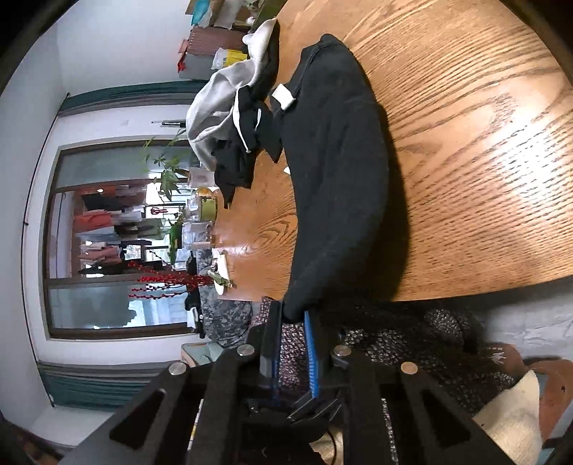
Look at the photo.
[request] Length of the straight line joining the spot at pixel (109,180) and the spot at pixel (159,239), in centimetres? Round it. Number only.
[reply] 110
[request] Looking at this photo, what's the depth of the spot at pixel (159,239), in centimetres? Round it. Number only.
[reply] 266
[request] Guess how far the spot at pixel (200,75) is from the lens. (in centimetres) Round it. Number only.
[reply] 206
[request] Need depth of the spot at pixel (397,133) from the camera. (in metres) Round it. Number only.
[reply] 0.16
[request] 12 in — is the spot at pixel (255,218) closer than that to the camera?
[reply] no
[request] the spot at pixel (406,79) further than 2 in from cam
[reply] yes
